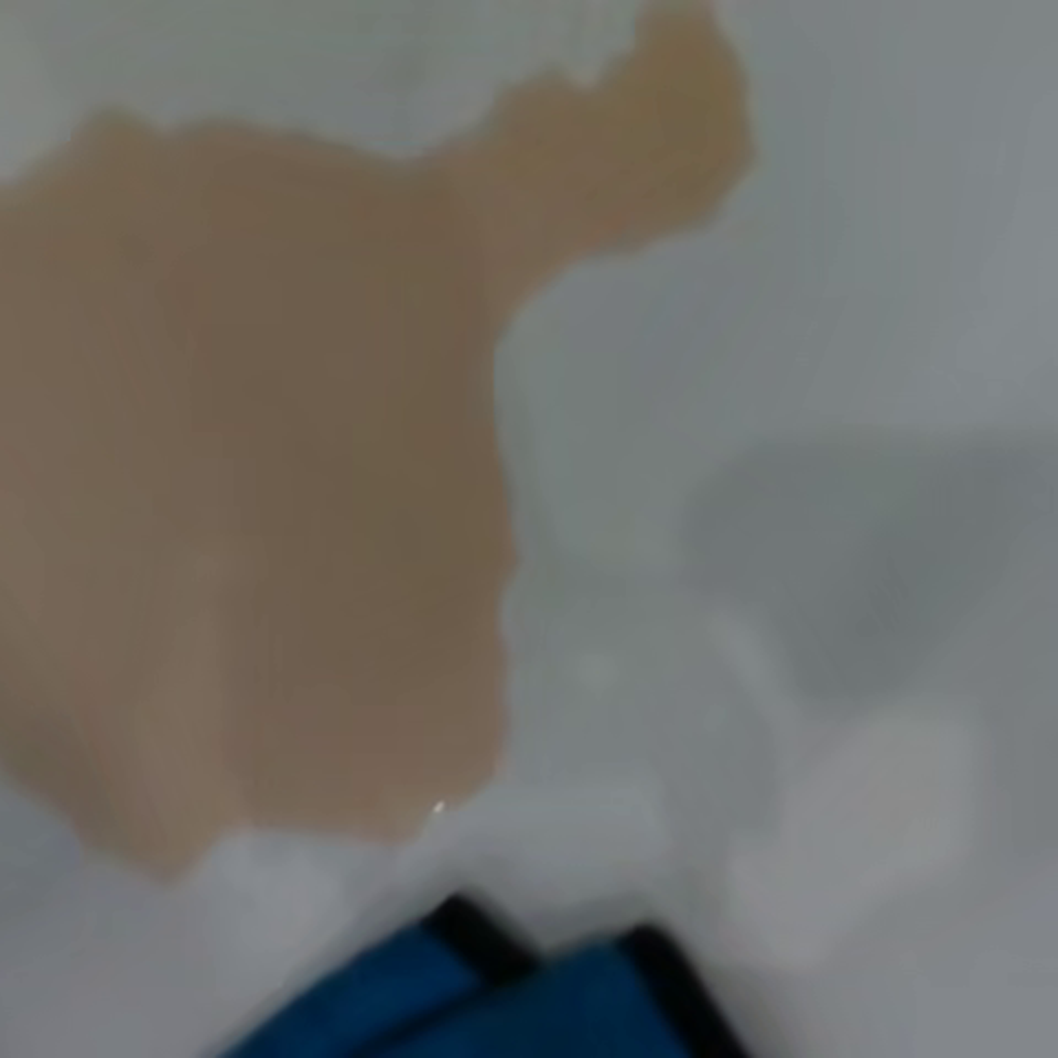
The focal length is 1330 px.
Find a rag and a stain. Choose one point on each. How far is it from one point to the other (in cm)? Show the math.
Rag: pixel (483, 995), depth: about 23.1 cm
Stain: pixel (175, 466), depth: about 24.4 cm
Difference across the image: about 10.7 cm
Depth difference = 24.4 - 23.1 = 1.3 cm
Straight-line distance = sqrt(difference across the image^2 + depth difference^2) = sqrt(10.7^2 + 1.3^2) = 10.8 cm
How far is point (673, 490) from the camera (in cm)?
24.9
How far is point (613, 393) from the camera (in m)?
0.25
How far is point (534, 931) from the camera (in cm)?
23.6
